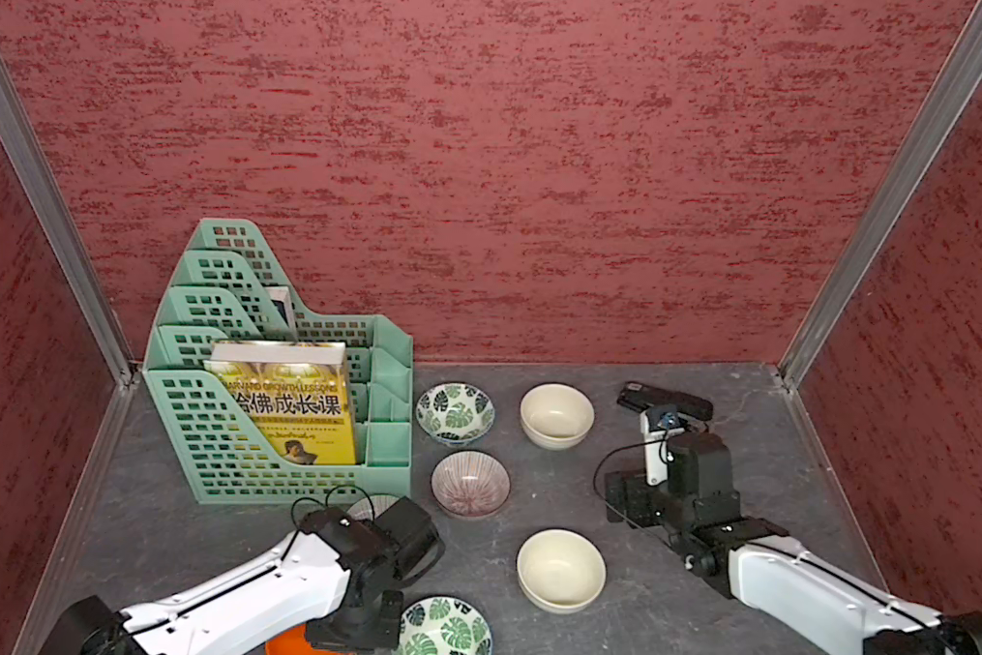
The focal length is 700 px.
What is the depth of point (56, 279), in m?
1.068
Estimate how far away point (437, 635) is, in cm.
90.7
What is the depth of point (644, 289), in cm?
115.1
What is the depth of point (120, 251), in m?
1.090
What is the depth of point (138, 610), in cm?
48.2
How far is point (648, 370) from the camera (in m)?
1.238
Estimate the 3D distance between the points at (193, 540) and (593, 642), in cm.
58.5
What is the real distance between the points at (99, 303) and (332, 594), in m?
0.797
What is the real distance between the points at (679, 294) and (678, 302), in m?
0.016
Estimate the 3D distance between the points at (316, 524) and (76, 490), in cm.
69.1
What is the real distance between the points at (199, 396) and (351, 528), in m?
0.358
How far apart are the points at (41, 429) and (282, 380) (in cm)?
41.0
